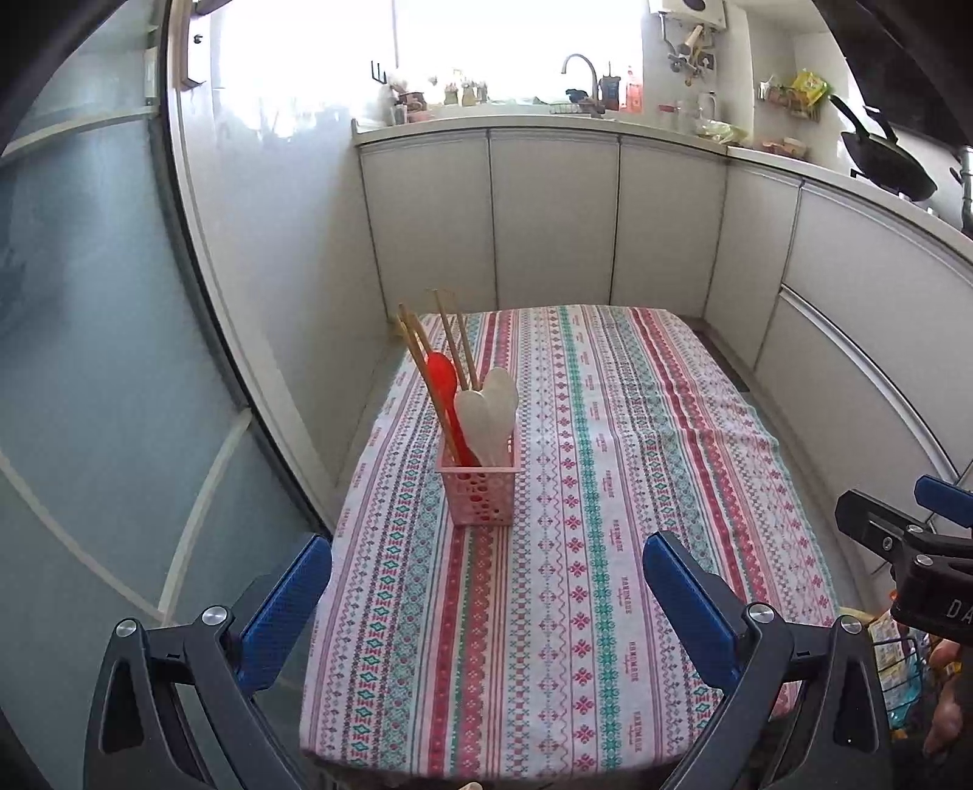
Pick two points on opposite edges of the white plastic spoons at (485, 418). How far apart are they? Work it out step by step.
Physical span ≈ 5.6 cm
Opposite edges: (460, 424), (516, 413)
Span in the image = √((516 - 460)² + (424 - 413)²) = 57 px
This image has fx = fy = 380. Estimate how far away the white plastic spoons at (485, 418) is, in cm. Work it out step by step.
Depth = focal length · physical span / span in the image = 380 · 5.6 / 57 = 37.3 cm
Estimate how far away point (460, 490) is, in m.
0.359
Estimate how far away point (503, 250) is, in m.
1.135
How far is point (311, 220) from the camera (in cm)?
69.5
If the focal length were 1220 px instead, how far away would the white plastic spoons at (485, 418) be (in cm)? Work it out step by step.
Depth = focal length · physical span / span in the image = 1220 · 5.6 / 57 = 119.9 cm
